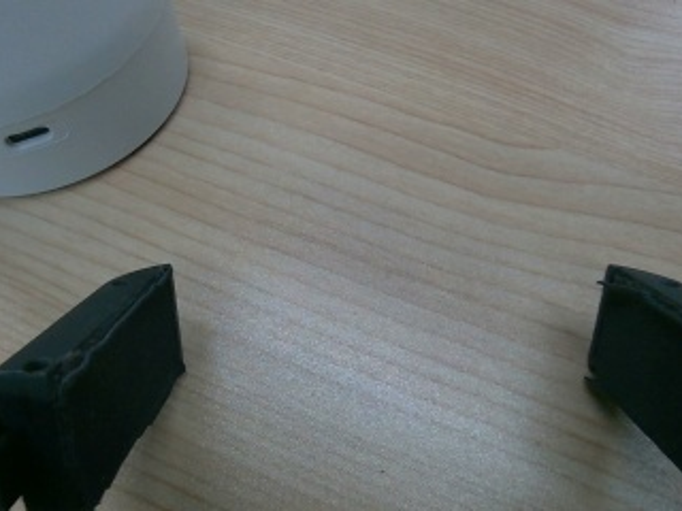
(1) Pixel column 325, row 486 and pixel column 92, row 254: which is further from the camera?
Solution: pixel column 92, row 254
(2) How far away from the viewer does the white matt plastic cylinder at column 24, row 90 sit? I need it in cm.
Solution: 9.6
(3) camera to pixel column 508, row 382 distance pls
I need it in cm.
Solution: 9.5
